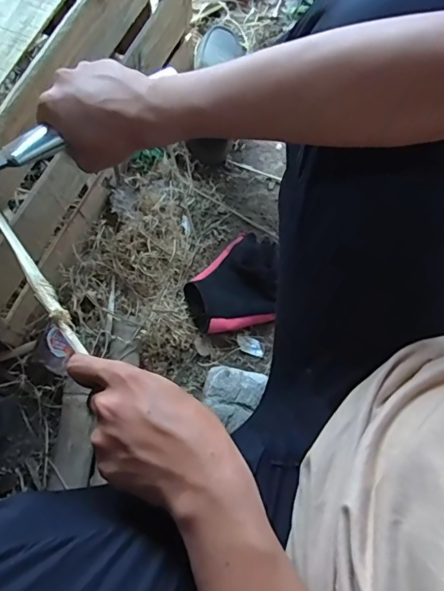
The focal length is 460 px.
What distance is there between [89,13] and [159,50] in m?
0.197

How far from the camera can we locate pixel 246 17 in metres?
0.910

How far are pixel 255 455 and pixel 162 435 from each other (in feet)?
0.365

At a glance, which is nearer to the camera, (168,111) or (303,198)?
(168,111)

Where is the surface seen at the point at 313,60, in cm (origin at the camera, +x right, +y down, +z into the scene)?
(6.1, -15.9, 30.9)

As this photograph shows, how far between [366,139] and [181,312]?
0.413 meters

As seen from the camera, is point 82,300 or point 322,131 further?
point 82,300

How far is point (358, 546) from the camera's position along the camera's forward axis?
11.86 inches

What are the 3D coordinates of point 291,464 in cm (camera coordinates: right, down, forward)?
(5.4, 13.5, 38.4)

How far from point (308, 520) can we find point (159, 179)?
564 mm

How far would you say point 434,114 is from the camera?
31.4cm

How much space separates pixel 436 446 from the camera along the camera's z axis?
29.6 centimetres

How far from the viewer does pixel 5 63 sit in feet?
1.421

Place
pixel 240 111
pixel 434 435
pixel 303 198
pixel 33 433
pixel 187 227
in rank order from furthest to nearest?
pixel 187 227, pixel 33 433, pixel 303 198, pixel 240 111, pixel 434 435

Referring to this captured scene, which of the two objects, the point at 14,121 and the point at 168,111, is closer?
the point at 168,111

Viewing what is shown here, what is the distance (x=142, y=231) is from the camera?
69.8 centimetres

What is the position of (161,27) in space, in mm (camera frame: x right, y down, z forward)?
(-90, -398, 651)

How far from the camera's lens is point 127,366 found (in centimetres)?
33.7

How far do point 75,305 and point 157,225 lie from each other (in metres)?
0.178

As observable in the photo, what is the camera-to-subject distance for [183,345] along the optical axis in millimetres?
686

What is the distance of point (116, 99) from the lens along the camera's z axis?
0.366m

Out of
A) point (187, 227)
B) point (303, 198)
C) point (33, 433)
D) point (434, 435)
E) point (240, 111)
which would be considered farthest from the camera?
point (187, 227)

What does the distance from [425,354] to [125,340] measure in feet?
1.360
